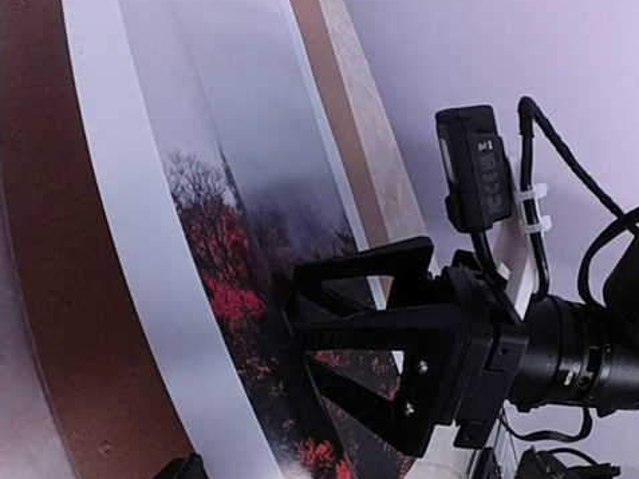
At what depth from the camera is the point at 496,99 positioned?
497 mm

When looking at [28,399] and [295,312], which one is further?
[295,312]

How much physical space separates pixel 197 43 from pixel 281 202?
10.5 cm

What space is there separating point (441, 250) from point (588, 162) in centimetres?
20.2

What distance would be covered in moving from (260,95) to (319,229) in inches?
3.70

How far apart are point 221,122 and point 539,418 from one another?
597mm

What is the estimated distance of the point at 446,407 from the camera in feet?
0.55

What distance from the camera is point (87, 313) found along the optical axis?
159mm

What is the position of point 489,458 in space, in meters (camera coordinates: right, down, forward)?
(0.191, 0.251, 0.477)

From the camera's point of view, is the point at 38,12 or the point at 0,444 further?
the point at 38,12

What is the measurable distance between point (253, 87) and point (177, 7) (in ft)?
0.24

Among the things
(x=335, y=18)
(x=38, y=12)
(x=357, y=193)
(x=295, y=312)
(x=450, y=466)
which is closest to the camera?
(x=38, y=12)

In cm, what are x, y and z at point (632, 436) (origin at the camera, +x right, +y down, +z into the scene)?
(44.0, 28.1, 52.5)

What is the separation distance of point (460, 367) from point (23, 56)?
0.21 m

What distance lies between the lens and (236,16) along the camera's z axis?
0.928ft

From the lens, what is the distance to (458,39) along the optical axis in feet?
1.63

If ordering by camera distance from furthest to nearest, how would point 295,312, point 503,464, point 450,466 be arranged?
point 503,464
point 450,466
point 295,312

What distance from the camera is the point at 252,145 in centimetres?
26.5

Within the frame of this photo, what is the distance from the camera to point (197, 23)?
24.4 cm

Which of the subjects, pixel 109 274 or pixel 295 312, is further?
pixel 295 312

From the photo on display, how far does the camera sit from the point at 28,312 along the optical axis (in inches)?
5.49

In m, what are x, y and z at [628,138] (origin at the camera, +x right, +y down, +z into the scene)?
(0.337, -0.114, 0.434)

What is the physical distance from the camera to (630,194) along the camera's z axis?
44.8 centimetres
